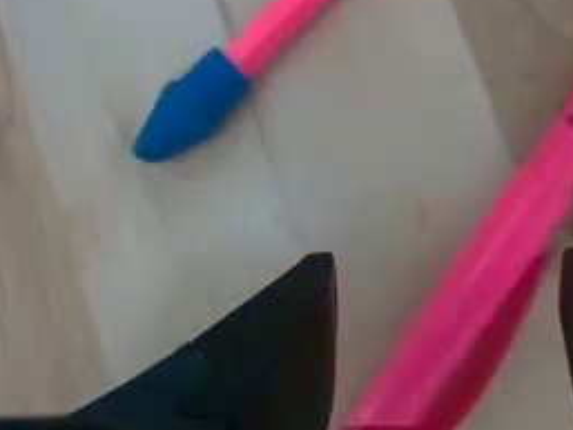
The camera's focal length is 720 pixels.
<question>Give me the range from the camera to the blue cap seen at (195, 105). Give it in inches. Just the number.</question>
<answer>5.4</answer>
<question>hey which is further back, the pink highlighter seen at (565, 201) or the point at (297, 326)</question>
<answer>pink highlighter seen at (565, 201)</answer>
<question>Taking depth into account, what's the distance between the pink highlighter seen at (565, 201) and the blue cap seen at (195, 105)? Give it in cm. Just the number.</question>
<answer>7.1</answer>
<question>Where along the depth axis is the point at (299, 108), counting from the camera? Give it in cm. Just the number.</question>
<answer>14.1</answer>
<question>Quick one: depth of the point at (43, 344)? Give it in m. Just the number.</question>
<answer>0.152</answer>
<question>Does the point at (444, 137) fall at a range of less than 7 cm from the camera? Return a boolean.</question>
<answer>false</answer>
